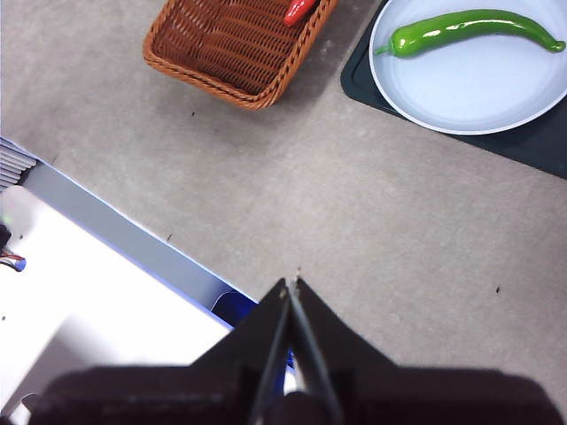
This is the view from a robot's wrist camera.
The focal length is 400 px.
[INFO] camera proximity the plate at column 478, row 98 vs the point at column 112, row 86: plate at column 478, row 98
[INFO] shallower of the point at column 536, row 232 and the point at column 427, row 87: point at column 536, row 232
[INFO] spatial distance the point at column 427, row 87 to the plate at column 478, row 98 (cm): 5.1
